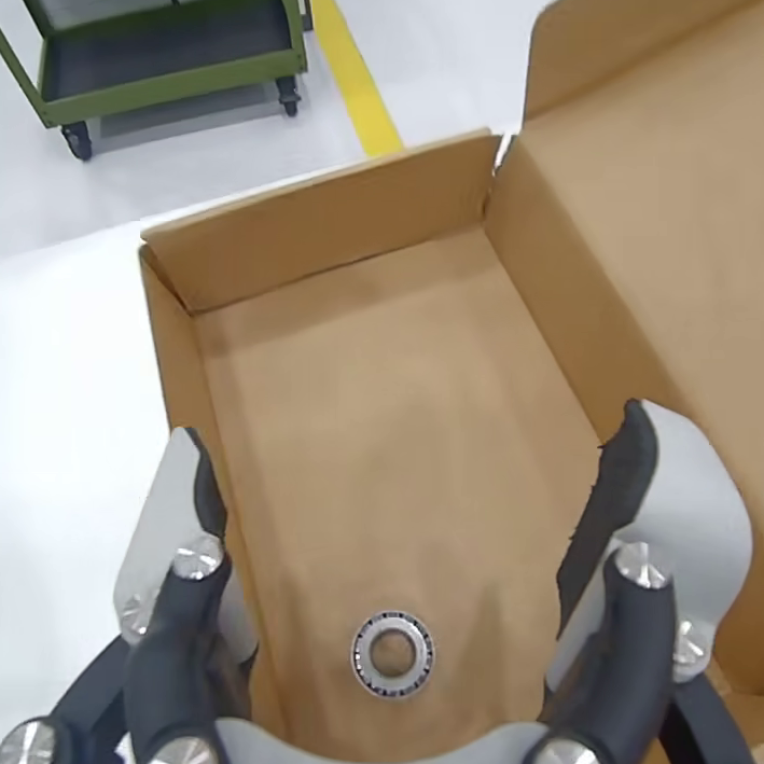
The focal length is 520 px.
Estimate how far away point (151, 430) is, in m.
0.30
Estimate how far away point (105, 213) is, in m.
1.19
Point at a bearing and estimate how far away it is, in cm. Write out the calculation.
Pixel: (396, 652)
Opposite edges: (393, 611), (393, 699)
Span in pixels = 699 - 611 = 88 px
Real span ~ 3.7 cm
Distance from the camera = focal length * real span / span in pixels = 520 * 3.7 / 88 = 21.9 cm
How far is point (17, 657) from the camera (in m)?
0.26
